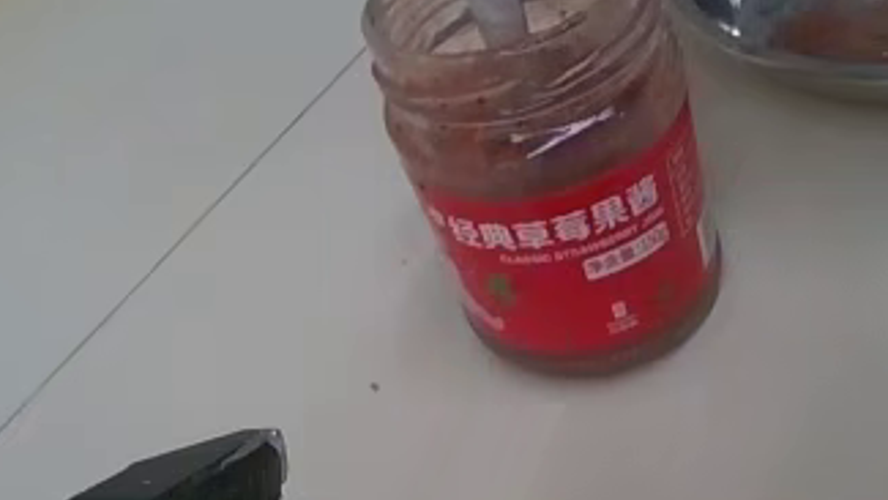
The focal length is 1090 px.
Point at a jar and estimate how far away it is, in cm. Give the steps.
Location: (550, 148)
Edge pixels: (414, 187), (688, 102)
Span in the image = √((688 − 414)² + (187 − 102)²) = 287 px
Physical span ≈ 5.2 cm
Depth = focal length × physical span / span in the image = 1090 × 5.2 / 287 = 19.7 cm
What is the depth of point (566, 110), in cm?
17.8
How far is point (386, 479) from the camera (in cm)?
22.2
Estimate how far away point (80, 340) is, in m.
0.28
